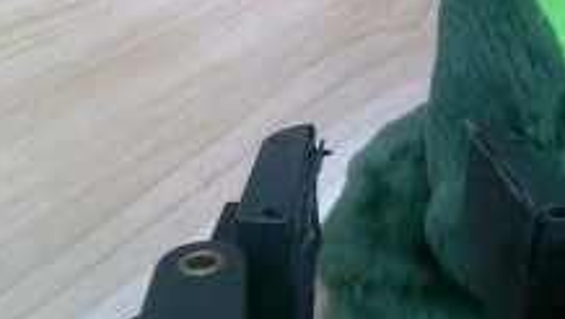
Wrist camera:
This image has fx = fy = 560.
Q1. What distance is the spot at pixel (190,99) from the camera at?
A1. 20.3cm

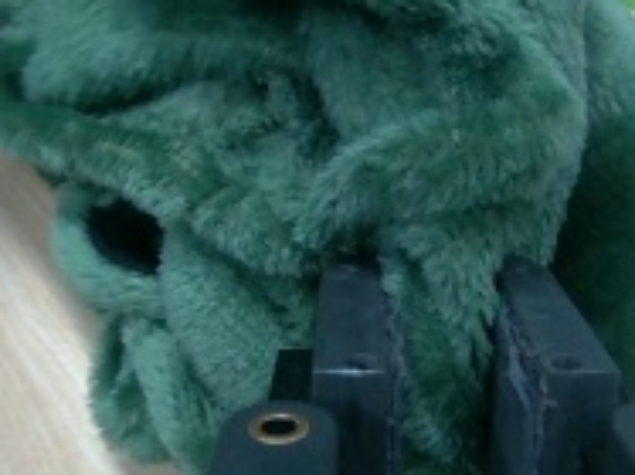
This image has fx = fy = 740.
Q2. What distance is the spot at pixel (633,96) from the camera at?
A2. 9.8cm

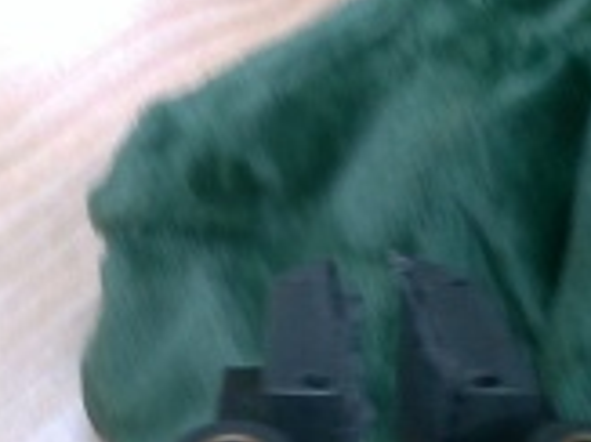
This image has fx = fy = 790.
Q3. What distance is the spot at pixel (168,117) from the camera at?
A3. 17.4cm

